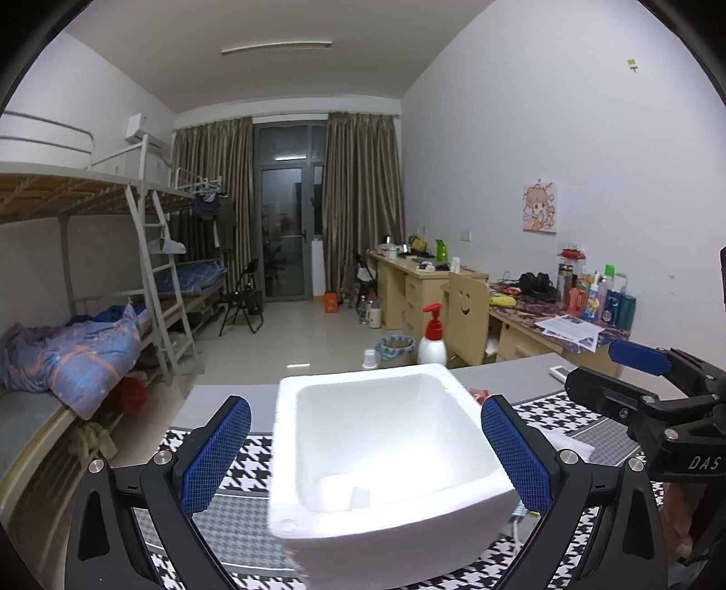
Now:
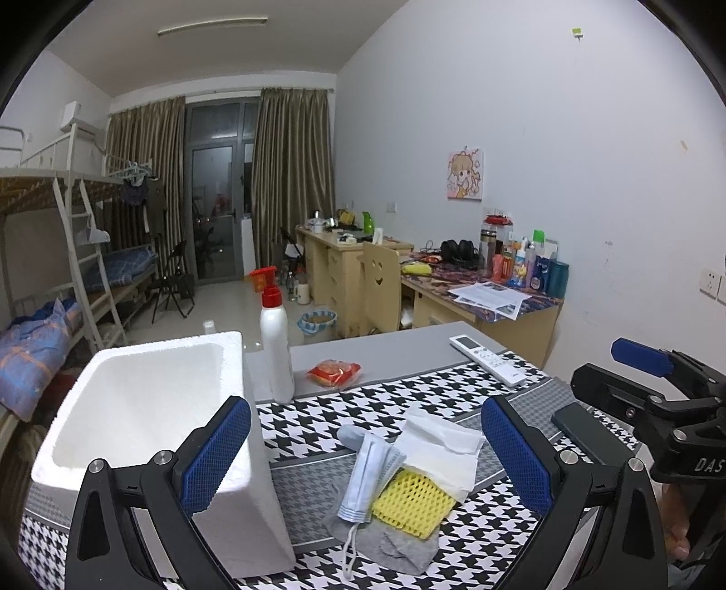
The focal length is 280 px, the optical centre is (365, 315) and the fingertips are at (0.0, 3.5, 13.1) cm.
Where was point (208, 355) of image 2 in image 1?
[417, 384]
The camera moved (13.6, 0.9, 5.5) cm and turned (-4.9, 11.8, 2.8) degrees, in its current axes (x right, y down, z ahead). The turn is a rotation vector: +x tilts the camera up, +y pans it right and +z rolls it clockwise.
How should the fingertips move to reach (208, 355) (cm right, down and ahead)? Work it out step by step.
Match in image 1: (417, 384)
Lens distortion: too large to triangulate
Estimated depth ≈ 23.2 cm
Right of the camera ≈ -14.8 cm
Down from the camera ≈ 3.7 cm
From the fingertips = (right, down, depth) - fingertips = (-14.8, 3.7, 23.2) - (0.0, 3.5, 13.1) = (-14.8, 0.2, 10.1) cm
Would the fingertips close on that exact spot? no
